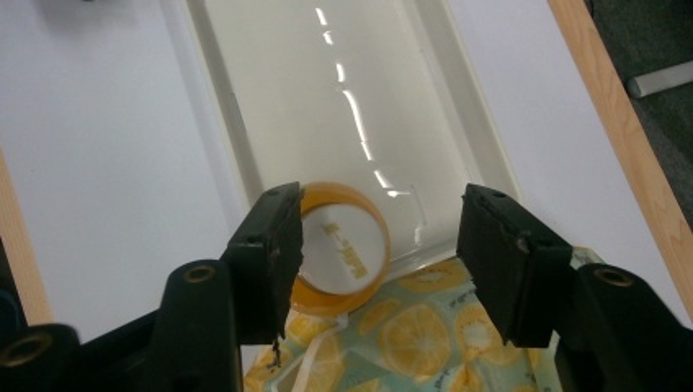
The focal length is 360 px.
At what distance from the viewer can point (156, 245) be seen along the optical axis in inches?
10.15

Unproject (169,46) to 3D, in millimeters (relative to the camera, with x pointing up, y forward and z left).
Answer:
(118, 279, 140)

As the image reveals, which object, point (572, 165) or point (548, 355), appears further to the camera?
point (572, 165)

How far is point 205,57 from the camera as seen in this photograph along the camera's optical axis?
0.274m

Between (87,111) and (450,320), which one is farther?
(87,111)

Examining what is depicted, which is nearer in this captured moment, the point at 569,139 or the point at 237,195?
the point at 237,195

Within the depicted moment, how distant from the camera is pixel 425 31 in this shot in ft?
1.067

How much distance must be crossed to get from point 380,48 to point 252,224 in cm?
27.8

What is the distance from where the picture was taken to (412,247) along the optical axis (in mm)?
295

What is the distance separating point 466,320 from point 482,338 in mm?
19

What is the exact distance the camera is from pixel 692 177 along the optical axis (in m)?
1.165

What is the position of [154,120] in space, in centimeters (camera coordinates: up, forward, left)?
(5.8, 26.9, 14.6)

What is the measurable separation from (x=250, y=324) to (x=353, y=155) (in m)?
0.231

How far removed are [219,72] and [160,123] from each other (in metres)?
0.061

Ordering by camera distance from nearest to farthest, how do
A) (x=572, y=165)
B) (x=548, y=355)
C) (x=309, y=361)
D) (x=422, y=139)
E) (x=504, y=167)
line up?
1. (x=309, y=361)
2. (x=548, y=355)
3. (x=504, y=167)
4. (x=422, y=139)
5. (x=572, y=165)

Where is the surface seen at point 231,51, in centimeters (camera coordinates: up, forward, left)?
(11.8, 28.9, 9.4)

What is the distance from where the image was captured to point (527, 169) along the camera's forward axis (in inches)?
13.02

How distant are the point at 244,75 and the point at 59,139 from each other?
0.462 ft

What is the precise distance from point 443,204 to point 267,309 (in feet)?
0.829

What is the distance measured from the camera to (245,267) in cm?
7.2

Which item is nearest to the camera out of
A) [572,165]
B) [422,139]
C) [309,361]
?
[309,361]

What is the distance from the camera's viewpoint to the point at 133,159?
262mm

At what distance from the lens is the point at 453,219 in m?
0.306
